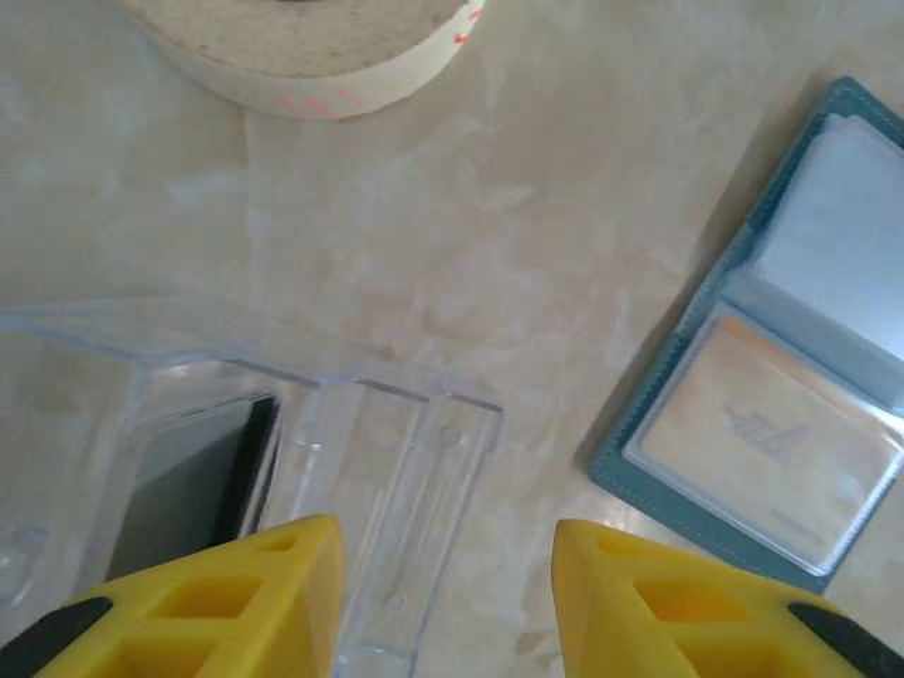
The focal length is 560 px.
the gold card near column 754, row 437 approach depth from the fingertips: 8.6 centimeters
left or right from the fingertips to the gold card near column 754, row 437: right
